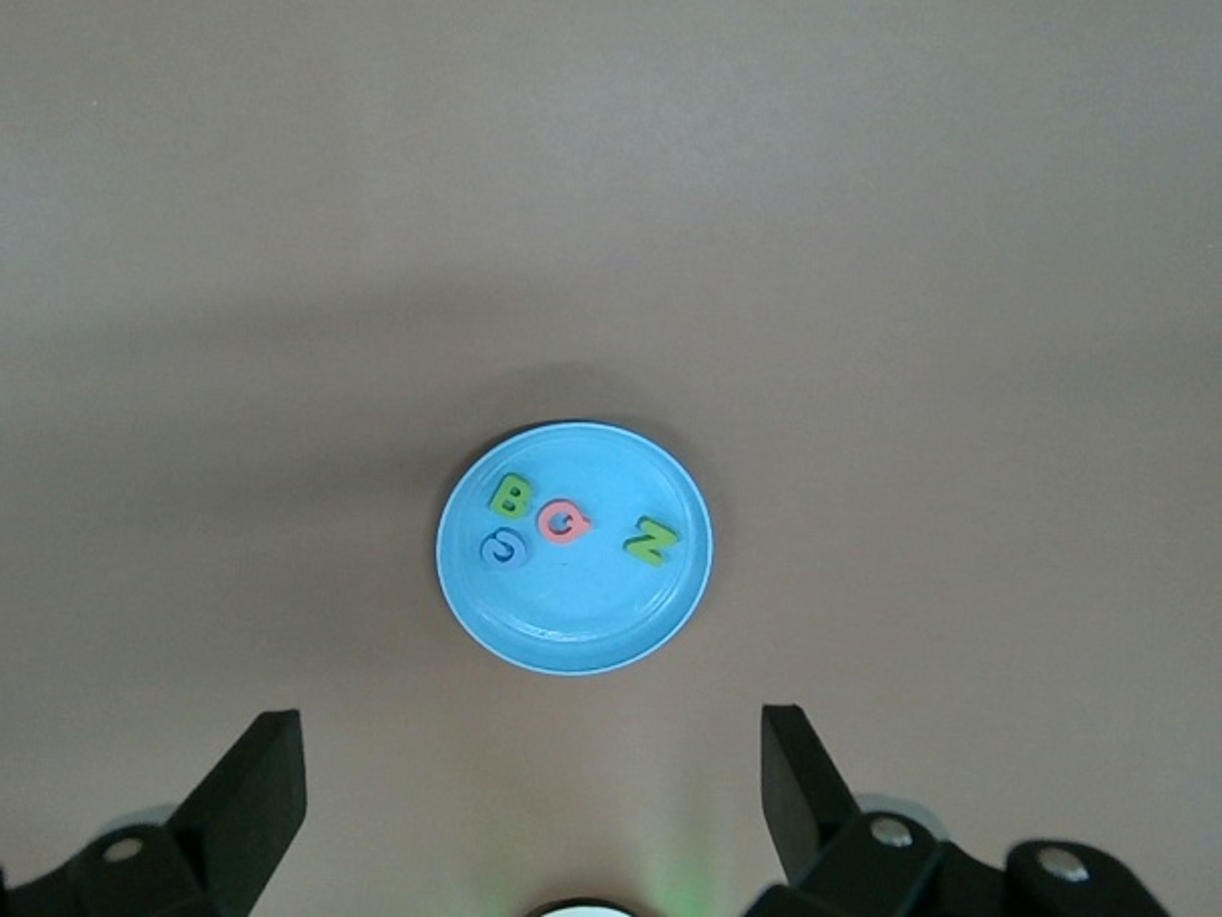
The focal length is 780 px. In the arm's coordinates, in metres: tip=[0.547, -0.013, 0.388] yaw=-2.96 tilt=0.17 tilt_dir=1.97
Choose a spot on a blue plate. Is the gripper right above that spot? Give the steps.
Blue plate: pixel (575, 529)
Going straight down, the gripper lands at: (540, 366)
Error right in the picture ~ 0.023 m
Error up in the picture ~ -0.119 m
Picture right, in the arm's axes = (cos(yaw), sin(yaw)) = (cos(-2.96), sin(-2.96)) = (-0.984, -0.181)
Picture up, in the arm's axes = (-sin(yaw), cos(yaw)) = (0.181, -0.984)
Move = error right * picture right + error up * picture up = 0.023 * (-0.984, -0.181) + (-0.119) * (0.181, -0.984) = (-0.044, 0.113) m
New position = tip + move = (0.547, -0.013) + (-0.044, 0.113) = (0.503, 0.100) m
Length of the move = sqrt((-0.044)**2 + 0.113**2) = 0.121 m
Lined up (within 0.02 m)? 0.121 >= 0.02, so no
